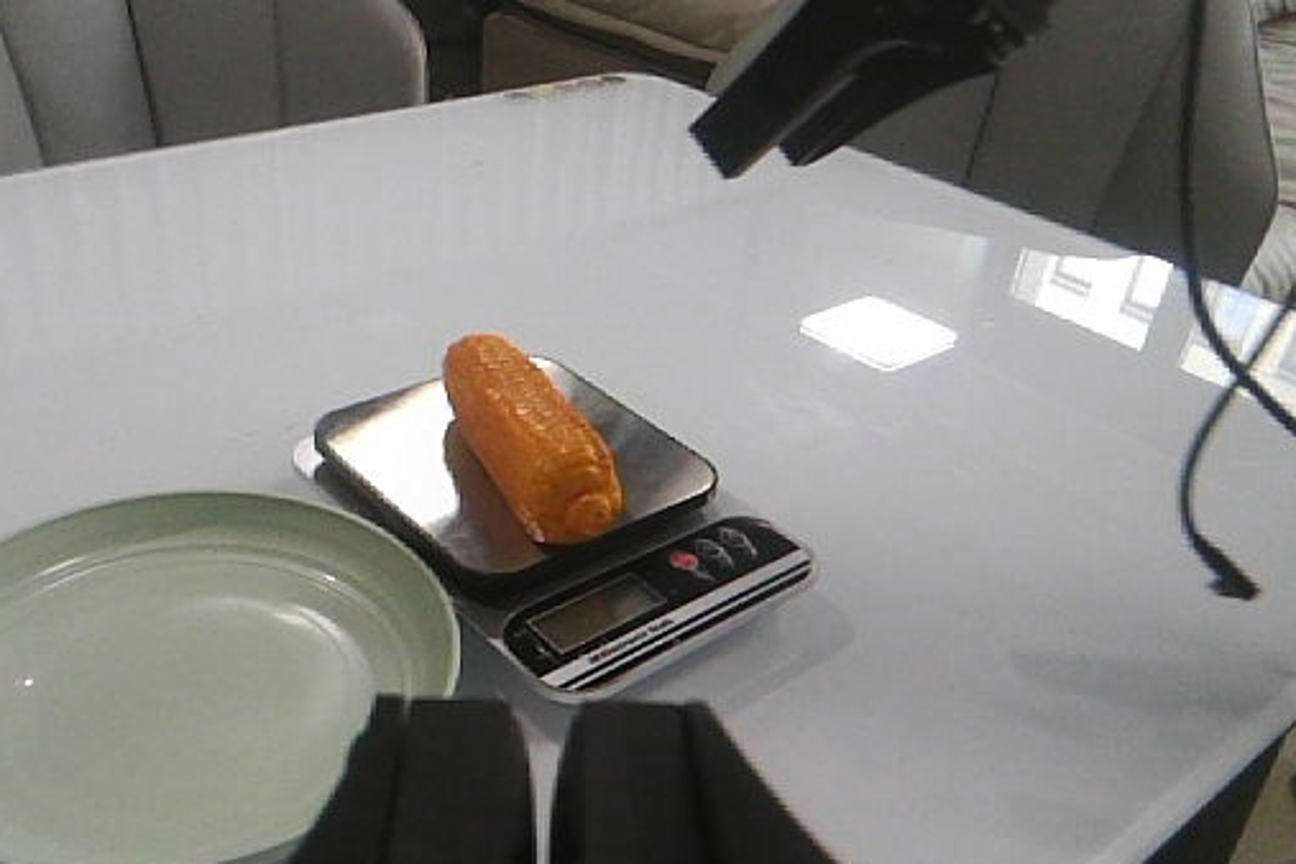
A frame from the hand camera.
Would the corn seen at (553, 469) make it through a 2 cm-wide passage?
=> No.
